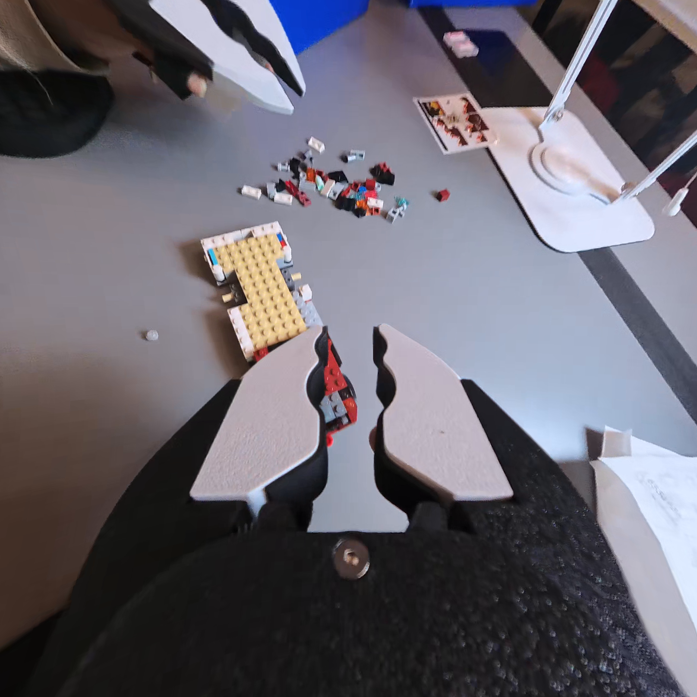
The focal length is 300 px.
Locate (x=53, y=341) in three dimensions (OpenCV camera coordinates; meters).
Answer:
(-0.206, -0.004, 0.215)

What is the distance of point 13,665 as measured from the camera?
0.470 ft

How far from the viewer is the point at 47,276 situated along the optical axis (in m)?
0.231

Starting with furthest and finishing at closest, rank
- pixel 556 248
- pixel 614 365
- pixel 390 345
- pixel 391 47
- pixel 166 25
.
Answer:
1. pixel 391 47
2. pixel 556 248
3. pixel 614 365
4. pixel 166 25
5. pixel 390 345

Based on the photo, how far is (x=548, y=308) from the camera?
0.290 meters

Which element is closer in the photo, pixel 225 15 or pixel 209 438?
pixel 209 438

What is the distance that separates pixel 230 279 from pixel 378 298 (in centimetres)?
12.4

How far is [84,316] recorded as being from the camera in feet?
0.737

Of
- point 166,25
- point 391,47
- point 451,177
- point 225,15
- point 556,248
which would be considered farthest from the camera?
point 391,47

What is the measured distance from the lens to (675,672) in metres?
0.162

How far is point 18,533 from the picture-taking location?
17.5 cm

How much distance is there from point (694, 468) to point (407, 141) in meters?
0.405

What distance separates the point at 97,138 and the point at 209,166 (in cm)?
10.3

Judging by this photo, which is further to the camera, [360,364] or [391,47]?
[391,47]

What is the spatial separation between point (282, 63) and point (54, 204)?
21.7cm

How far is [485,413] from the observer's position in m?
0.082

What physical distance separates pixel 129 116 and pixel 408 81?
13.01 inches

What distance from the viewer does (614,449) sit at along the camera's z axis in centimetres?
23.4

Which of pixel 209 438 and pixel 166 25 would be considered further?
pixel 166 25

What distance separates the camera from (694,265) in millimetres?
344

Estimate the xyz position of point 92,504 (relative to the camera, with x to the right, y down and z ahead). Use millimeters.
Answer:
(-154, 95, 185)

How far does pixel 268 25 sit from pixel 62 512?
1.127 ft

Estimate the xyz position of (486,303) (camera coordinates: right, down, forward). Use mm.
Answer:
(133, -43, 282)
